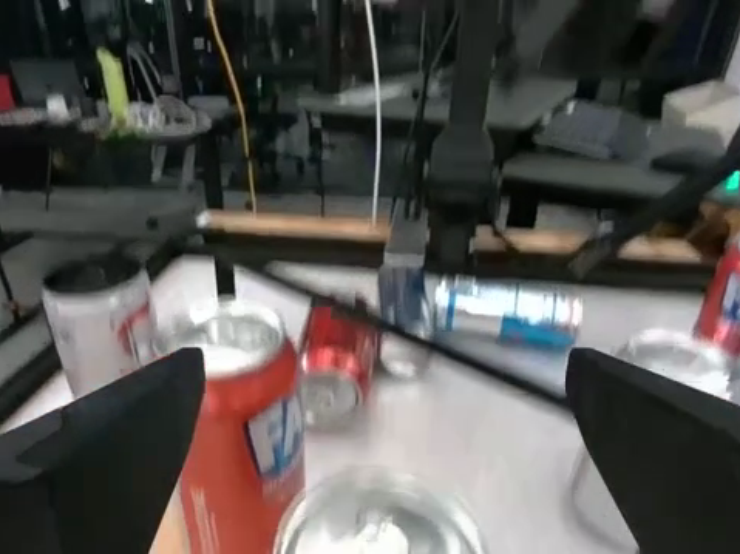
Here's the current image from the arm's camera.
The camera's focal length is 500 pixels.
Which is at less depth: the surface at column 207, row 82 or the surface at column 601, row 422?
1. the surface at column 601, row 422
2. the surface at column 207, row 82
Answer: 1
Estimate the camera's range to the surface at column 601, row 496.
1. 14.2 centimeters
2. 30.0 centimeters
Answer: 2
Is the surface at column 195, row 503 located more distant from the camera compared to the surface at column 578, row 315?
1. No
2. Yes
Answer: 1
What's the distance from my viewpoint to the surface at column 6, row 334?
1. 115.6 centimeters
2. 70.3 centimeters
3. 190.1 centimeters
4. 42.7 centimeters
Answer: 3
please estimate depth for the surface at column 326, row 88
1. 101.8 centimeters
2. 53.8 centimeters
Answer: 1
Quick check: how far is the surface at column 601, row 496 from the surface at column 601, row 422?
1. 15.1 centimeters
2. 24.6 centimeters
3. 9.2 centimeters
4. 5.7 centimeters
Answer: 2
